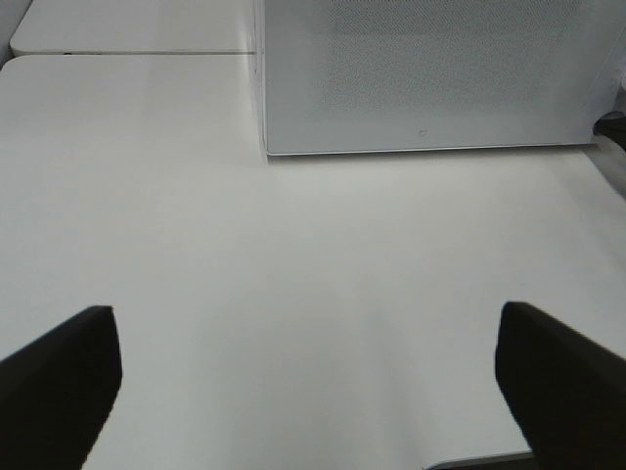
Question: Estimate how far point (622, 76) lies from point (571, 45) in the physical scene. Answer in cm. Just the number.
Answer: 7.5

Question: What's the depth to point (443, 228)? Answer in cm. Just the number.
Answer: 47.4

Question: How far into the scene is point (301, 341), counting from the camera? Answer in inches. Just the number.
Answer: 15.3

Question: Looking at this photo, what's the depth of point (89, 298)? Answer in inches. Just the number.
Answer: 16.1

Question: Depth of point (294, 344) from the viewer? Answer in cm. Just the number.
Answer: 38.7

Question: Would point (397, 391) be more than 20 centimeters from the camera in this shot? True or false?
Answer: True

